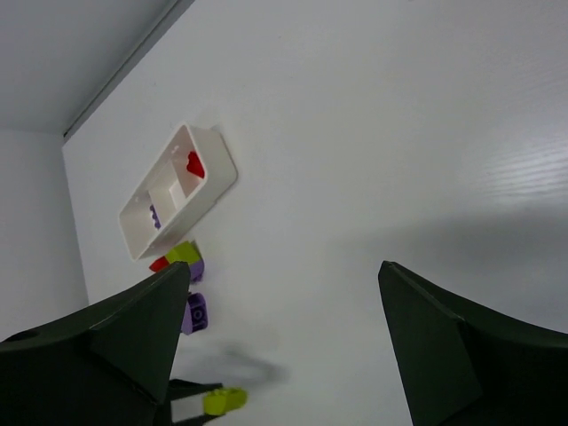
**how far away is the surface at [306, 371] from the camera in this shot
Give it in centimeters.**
44.3 cm

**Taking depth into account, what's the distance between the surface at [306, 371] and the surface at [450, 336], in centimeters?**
39.6 cm

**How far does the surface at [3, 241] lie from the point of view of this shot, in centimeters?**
90.2 cm

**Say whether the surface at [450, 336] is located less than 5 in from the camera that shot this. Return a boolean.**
True

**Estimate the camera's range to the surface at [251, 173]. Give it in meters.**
0.477 m

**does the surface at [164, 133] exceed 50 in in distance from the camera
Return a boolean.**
False

